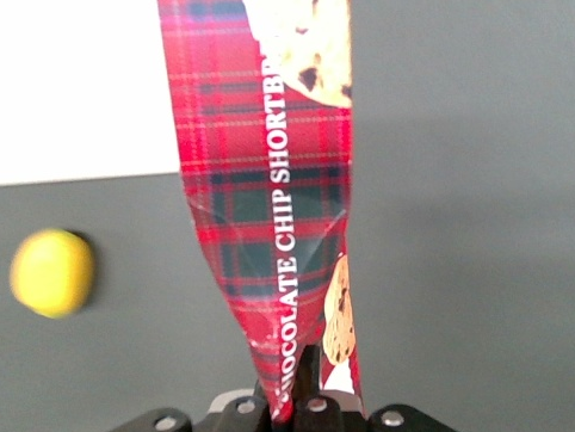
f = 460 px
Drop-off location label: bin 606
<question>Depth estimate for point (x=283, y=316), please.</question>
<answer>11.2 cm</answer>
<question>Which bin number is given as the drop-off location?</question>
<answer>Bin 606</answer>
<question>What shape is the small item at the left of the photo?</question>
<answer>Roughly round</answer>
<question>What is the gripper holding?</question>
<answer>The gripper is holding a shiny tartan snack package with cookies pictured on it.</answer>
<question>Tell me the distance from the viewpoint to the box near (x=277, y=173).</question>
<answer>10.2 cm</answer>
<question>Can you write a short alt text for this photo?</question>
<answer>A robot gripper holds up a red plaid chocolate chip shortbread package above a grey surface.</answer>
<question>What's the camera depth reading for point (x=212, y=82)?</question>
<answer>9.7 cm</answer>
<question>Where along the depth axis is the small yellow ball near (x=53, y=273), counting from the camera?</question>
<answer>43.9 cm</answer>
